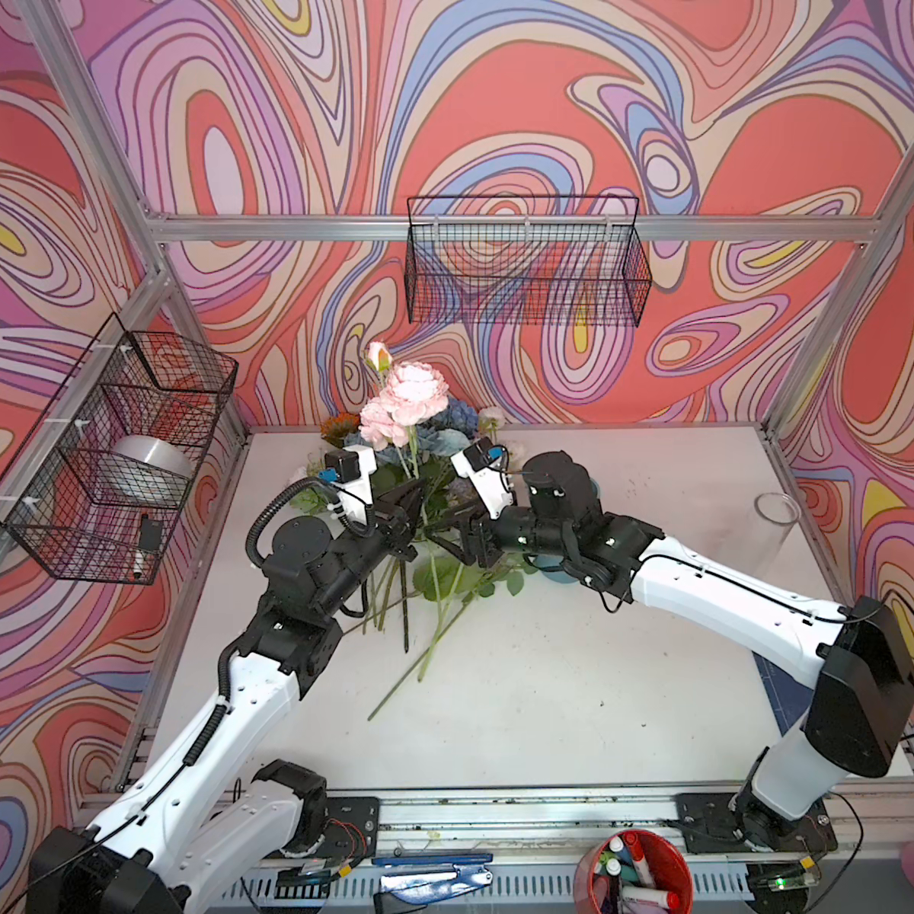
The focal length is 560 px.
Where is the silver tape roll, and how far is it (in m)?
(159, 471), 0.712 m
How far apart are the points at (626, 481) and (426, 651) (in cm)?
53.6
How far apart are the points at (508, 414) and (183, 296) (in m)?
0.675
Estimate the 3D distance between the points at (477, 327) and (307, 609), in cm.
71.4
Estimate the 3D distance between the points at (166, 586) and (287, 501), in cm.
65.1
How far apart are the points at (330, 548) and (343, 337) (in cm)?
67.7
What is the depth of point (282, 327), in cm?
108.4
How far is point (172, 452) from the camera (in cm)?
75.0
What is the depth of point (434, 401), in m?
0.623
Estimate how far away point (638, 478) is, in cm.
115.5
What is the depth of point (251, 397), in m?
1.212
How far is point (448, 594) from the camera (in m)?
0.924
